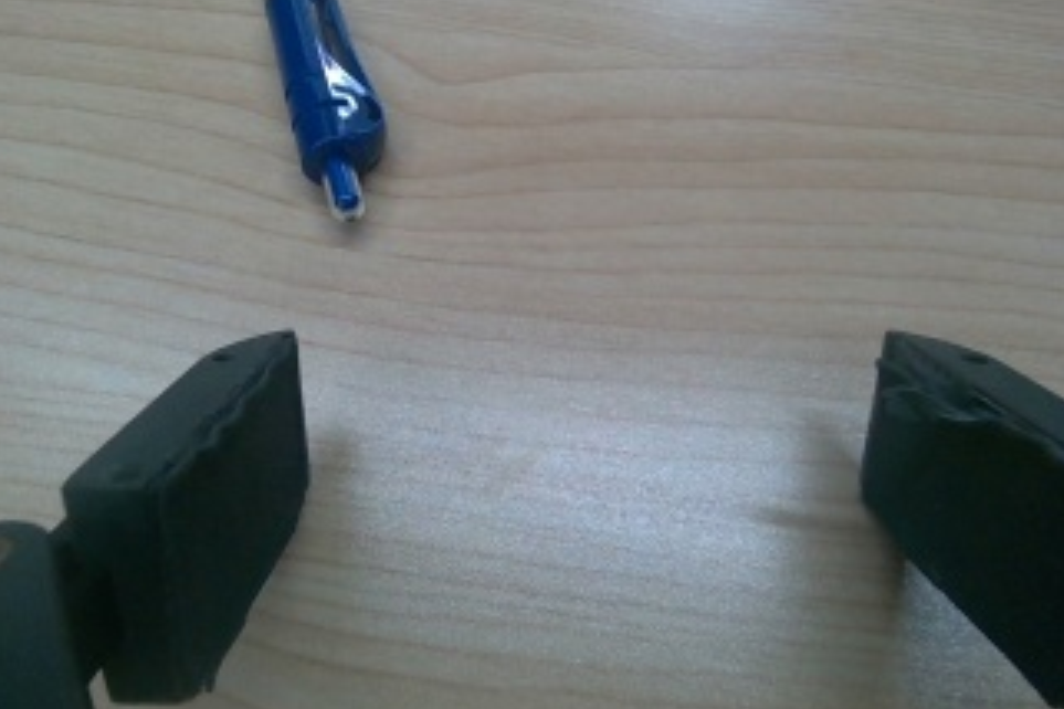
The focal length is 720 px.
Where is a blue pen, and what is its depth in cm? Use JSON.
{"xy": [336, 107], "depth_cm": 12.7}
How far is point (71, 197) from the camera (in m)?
0.128
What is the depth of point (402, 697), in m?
0.092
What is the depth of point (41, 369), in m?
0.112
